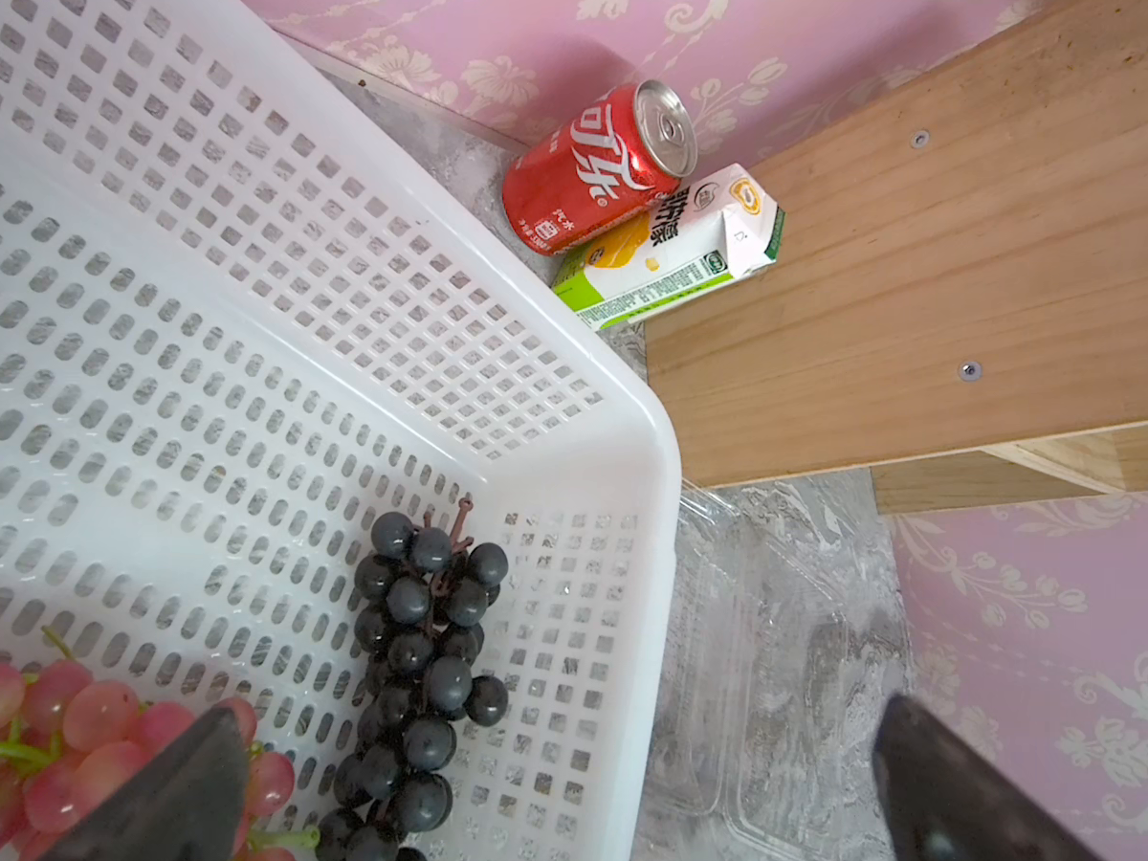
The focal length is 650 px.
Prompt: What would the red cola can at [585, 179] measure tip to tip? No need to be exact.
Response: 12 centimeters

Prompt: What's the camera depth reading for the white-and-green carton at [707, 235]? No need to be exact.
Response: 36 centimeters

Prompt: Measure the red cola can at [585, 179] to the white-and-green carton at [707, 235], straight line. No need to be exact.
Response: 7 centimeters

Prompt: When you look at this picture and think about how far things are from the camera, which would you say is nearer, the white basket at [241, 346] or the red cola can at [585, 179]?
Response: the white basket

